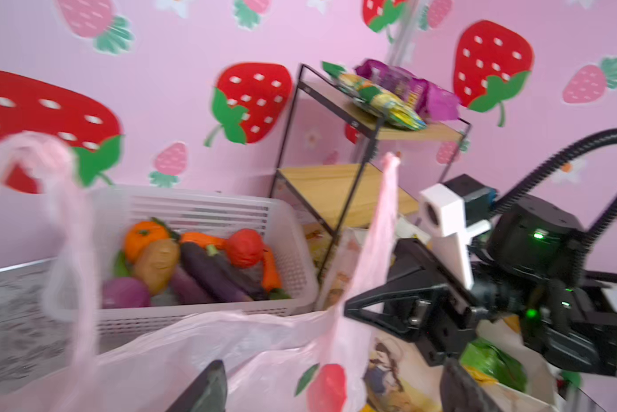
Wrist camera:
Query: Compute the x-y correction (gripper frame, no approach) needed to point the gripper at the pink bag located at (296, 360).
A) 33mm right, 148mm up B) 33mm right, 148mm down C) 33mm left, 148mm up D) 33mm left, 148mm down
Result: D) 33mm left, 148mm down
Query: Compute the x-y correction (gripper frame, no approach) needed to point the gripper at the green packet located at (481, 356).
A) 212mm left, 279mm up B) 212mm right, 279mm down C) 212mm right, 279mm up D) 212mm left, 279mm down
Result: B) 212mm right, 279mm down
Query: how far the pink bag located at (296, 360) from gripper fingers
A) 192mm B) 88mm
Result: A) 192mm
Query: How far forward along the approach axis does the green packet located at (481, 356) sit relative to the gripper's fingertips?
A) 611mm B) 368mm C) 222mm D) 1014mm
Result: C) 222mm
